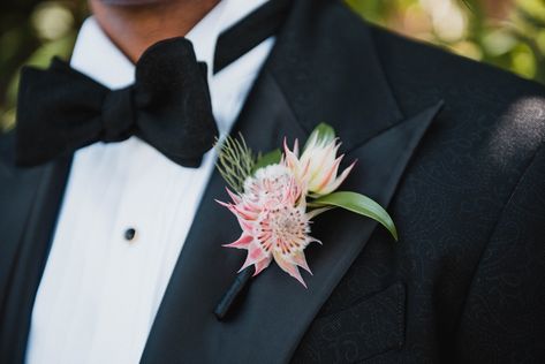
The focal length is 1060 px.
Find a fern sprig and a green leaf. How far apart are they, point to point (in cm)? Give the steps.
Fern sprig: pixel (235, 161), depth ≈ 65.1 cm
Green leaf: pixel (358, 207), depth ≈ 60.3 cm
Offset across the image ≈ 7.7 cm
Depth offset = 65.1 - 60.3 = 4.8 cm
Distance = √(offset across the image² + depth offset²) = √(7.7² + 4.8²) = 9.1 cm
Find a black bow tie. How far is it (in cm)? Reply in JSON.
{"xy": [118, 112], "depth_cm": 69.3}
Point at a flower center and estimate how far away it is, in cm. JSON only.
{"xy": [284, 229], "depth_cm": 60.4}
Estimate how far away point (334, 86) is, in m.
0.685
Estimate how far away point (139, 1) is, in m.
0.690
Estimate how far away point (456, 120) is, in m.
0.656
